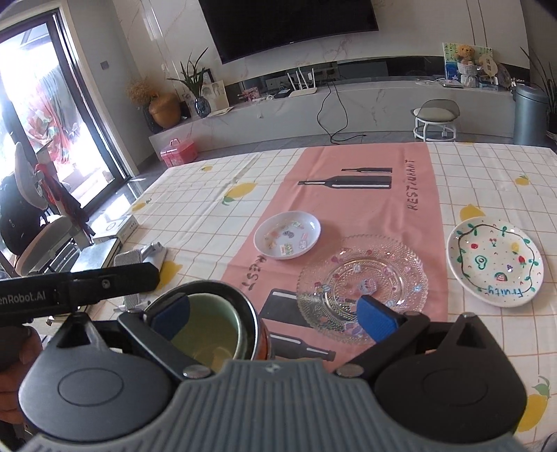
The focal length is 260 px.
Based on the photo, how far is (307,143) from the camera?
1693mm

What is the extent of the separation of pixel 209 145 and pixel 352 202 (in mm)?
1989

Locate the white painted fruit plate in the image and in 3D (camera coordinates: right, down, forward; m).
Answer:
(494, 262), at (0.267, 0.034, 0.232)

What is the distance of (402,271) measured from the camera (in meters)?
0.275

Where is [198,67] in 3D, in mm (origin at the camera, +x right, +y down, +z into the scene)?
(-654, -1450, 1858)

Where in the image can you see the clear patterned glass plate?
[361, 280]

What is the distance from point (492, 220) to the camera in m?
0.268

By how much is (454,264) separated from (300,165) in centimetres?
38.6

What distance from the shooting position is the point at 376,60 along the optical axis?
4.677 feet

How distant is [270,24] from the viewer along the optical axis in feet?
4.569

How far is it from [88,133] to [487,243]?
305.0 centimetres

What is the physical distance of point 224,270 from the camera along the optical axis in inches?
14.69

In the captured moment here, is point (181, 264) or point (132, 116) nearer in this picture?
point (181, 264)

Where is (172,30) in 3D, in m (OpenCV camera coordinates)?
(-0.902, -1.815, 1.661)

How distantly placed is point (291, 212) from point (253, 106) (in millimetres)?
1649

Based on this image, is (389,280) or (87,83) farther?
(87,83)

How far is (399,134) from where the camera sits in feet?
4.722

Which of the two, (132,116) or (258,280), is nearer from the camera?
(258,280)

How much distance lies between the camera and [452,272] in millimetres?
255
